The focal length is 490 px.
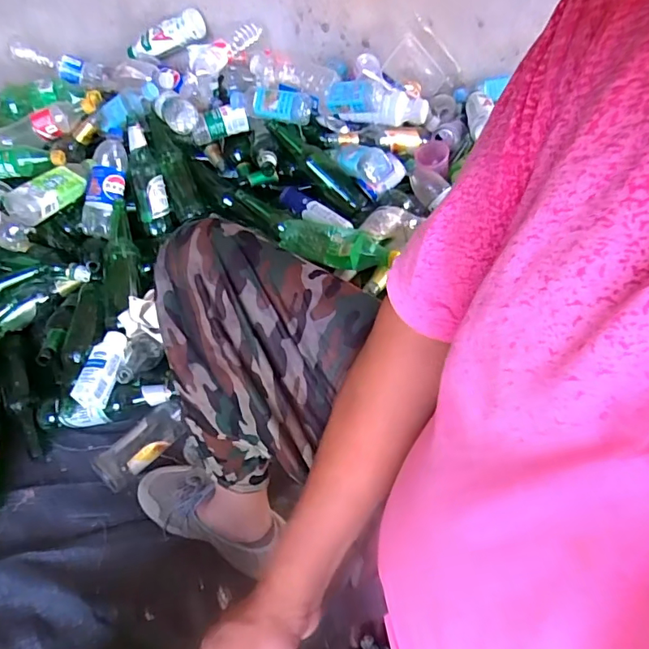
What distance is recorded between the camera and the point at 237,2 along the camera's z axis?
1065 mm

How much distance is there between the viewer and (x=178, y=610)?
0.729 meters

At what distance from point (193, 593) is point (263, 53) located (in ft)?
3.344

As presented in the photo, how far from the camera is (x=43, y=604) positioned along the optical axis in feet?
2.346

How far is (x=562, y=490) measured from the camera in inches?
8.73

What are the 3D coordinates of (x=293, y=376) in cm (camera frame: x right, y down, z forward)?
(-3.0, 4.9, 47.2)

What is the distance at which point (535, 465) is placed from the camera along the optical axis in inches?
9.27

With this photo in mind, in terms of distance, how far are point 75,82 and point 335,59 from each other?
1.985ft

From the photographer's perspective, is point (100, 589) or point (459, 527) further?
point (100, 589)

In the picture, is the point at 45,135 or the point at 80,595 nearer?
the point at 80,595

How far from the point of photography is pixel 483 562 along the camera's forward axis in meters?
0.258

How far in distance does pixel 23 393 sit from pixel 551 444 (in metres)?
0.929

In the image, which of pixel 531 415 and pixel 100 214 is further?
pixel 100 214

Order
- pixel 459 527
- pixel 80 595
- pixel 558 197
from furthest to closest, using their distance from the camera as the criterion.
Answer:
pixel 80 595 → pixel 459 527 → pixel 558 197

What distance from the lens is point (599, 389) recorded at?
0.204 meters

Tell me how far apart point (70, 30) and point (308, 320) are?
1.084 m

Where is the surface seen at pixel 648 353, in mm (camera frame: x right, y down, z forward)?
(120, 10, 190)

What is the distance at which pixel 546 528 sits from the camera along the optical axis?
23.1 cm

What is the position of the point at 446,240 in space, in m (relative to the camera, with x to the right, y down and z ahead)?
(0.085, -0.060, 0.347)

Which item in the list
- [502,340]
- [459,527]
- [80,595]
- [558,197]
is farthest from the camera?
[80,595]

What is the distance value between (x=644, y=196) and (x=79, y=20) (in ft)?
4.213

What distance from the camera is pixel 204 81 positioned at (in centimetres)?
105.1

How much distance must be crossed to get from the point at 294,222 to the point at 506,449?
29.45 inches
